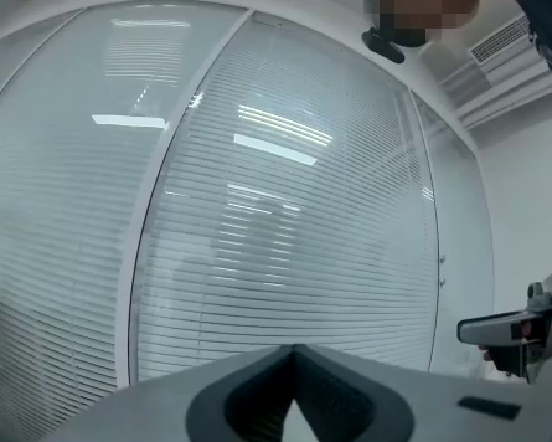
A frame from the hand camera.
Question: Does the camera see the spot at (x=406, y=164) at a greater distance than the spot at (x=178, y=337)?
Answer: yep

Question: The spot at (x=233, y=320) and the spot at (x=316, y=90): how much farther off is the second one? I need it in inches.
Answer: 11.0

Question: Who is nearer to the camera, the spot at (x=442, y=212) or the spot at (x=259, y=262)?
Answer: spot at (x=259, y=262)

